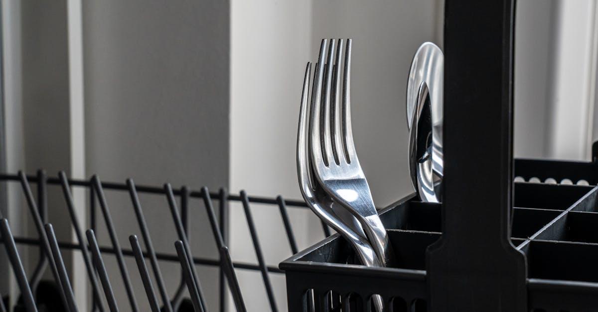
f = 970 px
### Give me the depth of the stainless steel utensil at (341, 150).
Around 44.0 centimeters

### hey which is further back, the point at (565, 258) or the metal spoon at (429, 122)
The metal spoon at (429, 122)

### From the camera's viewpoint, is the point at (351, 206) closer in than the point at (458, 162)? Yes or no?
No

### Estimate the true distance between the metal spoon at (429, 122) and the stainless steel utensil at (341, 150).
Around 6.3 centimeters

### what is distance of the point at (583, 220) to the camera
Around 43.4 centimeters

### Estimate the true distance between the point at (458, 162) and the point at (565, 258).
Around 7.7 centimeters

### Any idea how far the point at (583, 220) is from the point at (351, 206)?
Around 10.7 centimeters

